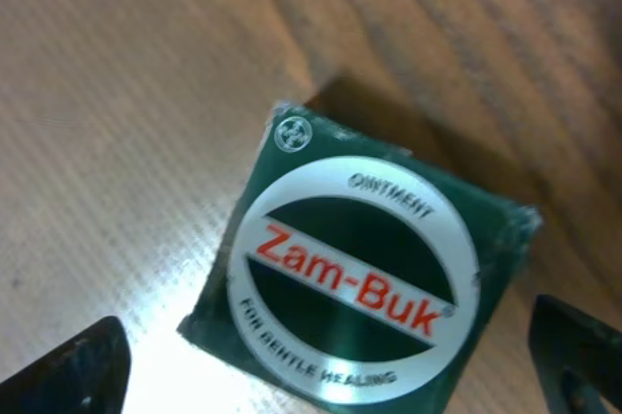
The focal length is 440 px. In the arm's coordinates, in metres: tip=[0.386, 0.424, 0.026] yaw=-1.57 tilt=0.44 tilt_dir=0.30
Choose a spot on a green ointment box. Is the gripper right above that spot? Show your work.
Green ointment box: pixel (371, 253)
Spot straight below the gripper: (317, 340)
Error right in the picture: about 0.012 m
Error up in the picture: about 0.020 m
Picture right, in the arm's axes = (cos(yaw), sin(yaw)) = (cos(-1.57), sin(-1.57)) = (0.001, -1.000)
Picture up, in the arm's axes = (-sin(yaw), cos(yaw)) = (1.000, 0.001)
Move = error right * picture right + error up * picture up = 0.012 * (0.001, -1.000) + 0.020 * (1.000, 0.001) = (0.020, -0.012) m
Target = tip + move = (0.386, 0.424) + (0.020, -0.012) = (0.406, 0.412) m
Length of the move = sqrt(0.020^2 + (-0.012)^2) = 0.023 m
Lined up (within 0.02 m)? 0.023 >= 0.02, so no
